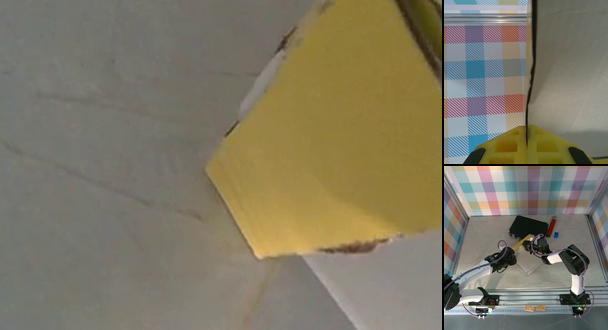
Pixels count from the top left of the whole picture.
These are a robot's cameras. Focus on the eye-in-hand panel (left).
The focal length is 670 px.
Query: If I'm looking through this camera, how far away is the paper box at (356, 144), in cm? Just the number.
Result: 8.7
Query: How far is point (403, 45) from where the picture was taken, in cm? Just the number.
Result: 6.5
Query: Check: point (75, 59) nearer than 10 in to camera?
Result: yes
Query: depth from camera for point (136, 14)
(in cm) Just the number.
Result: 19.5
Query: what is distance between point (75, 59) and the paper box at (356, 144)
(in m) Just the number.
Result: 0.121
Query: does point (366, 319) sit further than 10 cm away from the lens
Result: yes
